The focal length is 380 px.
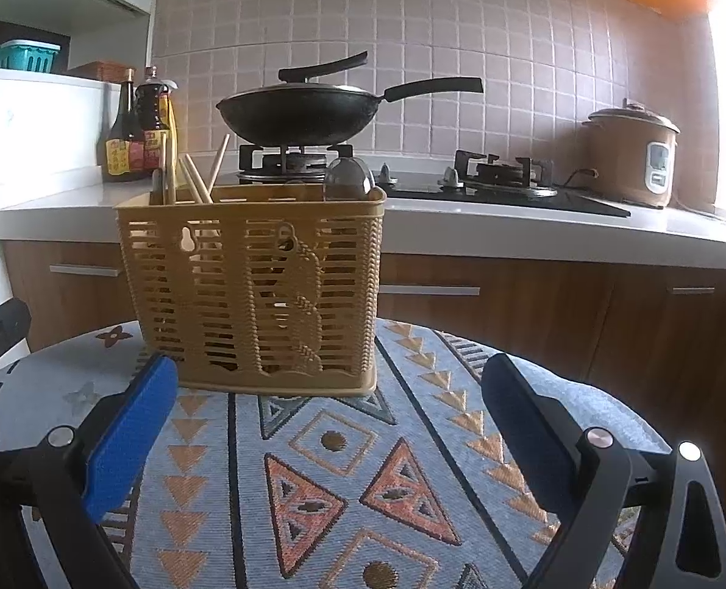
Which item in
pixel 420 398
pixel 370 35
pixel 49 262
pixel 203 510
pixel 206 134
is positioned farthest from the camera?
pixel 206 134

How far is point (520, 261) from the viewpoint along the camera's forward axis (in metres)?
0.435

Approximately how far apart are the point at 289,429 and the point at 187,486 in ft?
0.267

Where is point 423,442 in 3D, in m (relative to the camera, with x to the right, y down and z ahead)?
(0.041, 0.099, 0.236)

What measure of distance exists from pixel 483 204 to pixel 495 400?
16.31 inches

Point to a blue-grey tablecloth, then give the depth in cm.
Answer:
[347,476], 20.8 cm

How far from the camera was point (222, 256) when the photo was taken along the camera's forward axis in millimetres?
226

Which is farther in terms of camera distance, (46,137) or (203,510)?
(46,137)

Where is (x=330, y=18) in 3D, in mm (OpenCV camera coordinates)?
(-74, -725, 793)

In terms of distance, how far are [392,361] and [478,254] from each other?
0.180 m

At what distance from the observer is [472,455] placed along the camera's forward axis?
0.222 metres

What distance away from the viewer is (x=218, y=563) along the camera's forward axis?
14.2cm

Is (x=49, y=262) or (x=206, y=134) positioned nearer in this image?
(x=49, y=262)

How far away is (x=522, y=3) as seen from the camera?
0.761 m

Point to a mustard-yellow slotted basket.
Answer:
(252,287)

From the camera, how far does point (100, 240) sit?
1.350 ft

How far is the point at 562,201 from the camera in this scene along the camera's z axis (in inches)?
22.01

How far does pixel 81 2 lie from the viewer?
1.700ft

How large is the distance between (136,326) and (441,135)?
0.865m
